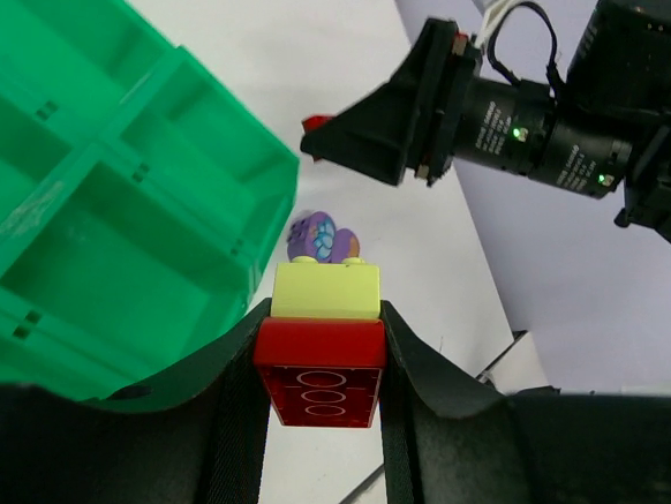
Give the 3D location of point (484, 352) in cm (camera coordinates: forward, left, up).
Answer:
(72.8, -24.3, -16.3)

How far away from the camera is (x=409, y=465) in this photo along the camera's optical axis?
0.234 ft

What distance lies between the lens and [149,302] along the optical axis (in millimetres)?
376

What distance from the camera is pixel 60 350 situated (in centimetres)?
25.5

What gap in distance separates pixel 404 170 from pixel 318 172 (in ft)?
0.942

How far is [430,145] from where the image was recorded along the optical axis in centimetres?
29.6

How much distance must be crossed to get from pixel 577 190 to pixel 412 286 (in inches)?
14.27

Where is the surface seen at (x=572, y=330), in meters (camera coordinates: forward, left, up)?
(0.785, -0.420, -0.139)

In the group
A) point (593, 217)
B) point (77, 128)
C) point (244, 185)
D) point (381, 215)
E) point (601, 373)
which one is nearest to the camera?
point (77, 128)

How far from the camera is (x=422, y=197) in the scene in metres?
0.719

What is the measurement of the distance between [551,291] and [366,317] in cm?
76.6

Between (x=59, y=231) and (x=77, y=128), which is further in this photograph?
(x=59, y=231)

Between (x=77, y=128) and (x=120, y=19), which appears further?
(x=120, y=19)

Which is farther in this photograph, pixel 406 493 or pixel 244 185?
pixel 244 185

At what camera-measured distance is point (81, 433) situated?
43 mm

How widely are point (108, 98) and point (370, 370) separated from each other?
0.386 m

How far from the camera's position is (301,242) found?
48.2 centimetres

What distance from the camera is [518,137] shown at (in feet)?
0.923

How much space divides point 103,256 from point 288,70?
0.342 metres

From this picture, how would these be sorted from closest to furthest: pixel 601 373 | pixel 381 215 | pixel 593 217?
pixel 381 215 < pixel 593 217 < pixel 601 373

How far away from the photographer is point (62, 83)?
371 mm

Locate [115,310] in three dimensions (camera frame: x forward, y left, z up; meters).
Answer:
(0.355, 0.172, -0.046)

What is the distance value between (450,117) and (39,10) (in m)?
0.340
